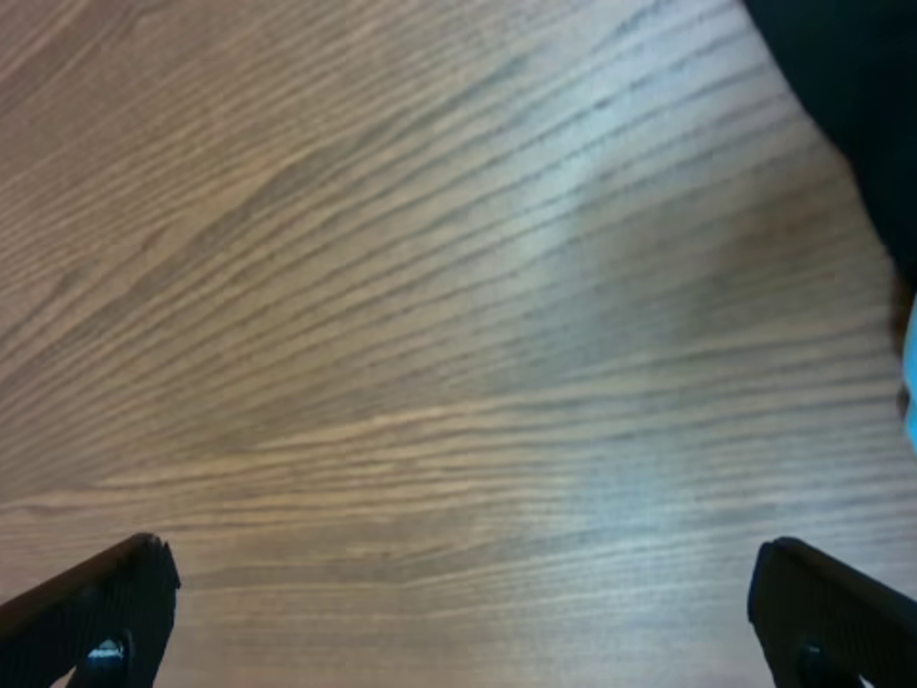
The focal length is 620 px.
the black garment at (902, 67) target offset from the fingertips	right by 12 centimetres, then up by 7 centimetres, then forward by 11 centimetres
